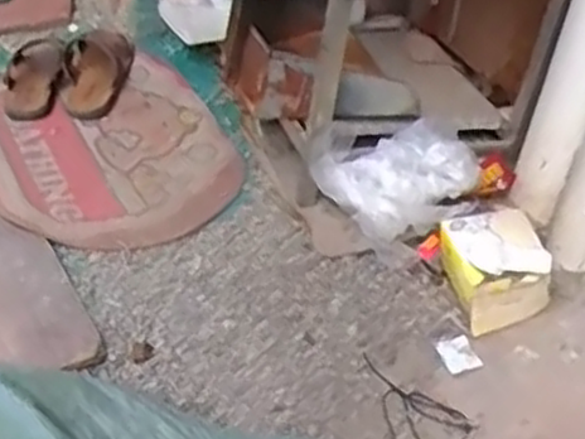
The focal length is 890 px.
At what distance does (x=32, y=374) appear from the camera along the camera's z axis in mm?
889

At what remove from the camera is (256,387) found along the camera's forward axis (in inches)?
41.08

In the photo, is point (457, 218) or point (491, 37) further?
point (491, 37)

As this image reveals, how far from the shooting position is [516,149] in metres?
1.325

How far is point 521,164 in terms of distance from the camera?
4.214ft

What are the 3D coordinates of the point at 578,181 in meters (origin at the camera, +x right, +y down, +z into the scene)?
(0.369, -0.048, 1.180)

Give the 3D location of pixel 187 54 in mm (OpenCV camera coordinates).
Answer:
(-189, -292, 1616)

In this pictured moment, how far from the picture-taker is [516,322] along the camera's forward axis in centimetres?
112.1

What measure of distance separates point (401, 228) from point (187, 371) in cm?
35.7

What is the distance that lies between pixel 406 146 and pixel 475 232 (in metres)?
0.163

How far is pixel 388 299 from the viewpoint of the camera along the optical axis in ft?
3.844

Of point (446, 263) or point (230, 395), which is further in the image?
point (446, 263)

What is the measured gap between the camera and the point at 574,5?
1.175m

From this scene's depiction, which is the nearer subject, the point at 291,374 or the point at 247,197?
the point at 291,374

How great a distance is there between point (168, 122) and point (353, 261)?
44.7 centimetres

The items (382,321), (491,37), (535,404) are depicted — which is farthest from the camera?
(491,37)

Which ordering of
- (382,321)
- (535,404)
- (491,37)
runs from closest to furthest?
(535,404), (382,321), (491,37)

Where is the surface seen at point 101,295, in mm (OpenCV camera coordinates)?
(-243, 97, 1123)

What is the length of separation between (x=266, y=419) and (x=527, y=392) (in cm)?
30.0

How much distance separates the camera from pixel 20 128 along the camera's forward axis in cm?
138.6

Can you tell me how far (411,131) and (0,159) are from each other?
602 millimetres

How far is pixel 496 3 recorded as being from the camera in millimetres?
1593

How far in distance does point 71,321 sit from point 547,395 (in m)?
0.564
